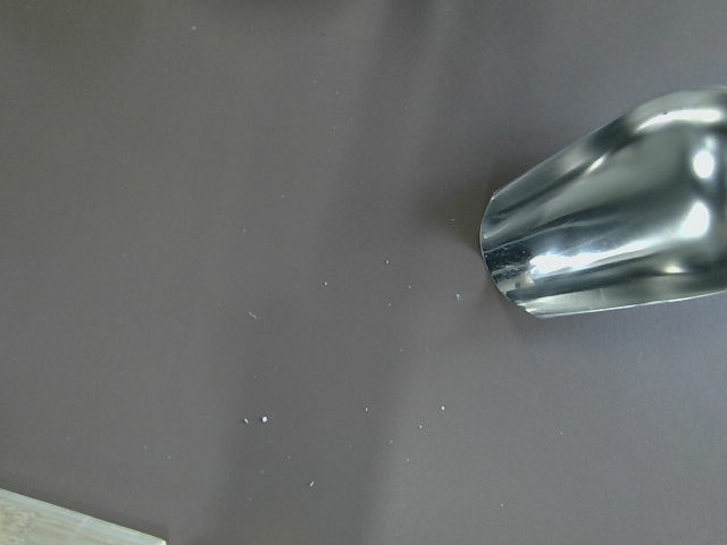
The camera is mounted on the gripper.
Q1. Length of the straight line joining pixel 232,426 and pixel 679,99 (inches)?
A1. A string stretched from pixel 232,426 to pixel 679,99 would measure 11.5 inches.

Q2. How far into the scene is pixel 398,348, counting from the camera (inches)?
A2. The estimated depth of pixel 398,348 from the camera is 11.6 inches.

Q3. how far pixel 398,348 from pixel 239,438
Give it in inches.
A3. distance from pixel 398,348 to pixel 239,438 is roughly 4.2 inches

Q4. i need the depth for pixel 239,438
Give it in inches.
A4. The z-distance from the camera to pixel 239,438 is 12.0 inches.

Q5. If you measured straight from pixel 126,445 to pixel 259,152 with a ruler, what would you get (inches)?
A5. From pixel 126,445 to pixel 259,152 it is 7.5 inches.

